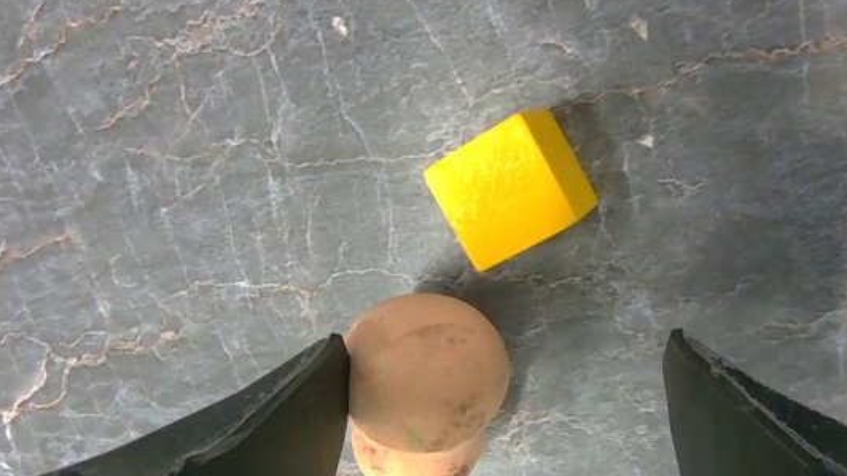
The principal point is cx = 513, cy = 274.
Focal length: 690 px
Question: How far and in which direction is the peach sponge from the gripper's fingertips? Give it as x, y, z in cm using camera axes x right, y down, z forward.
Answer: (-1.7, 0.8, -0.1)

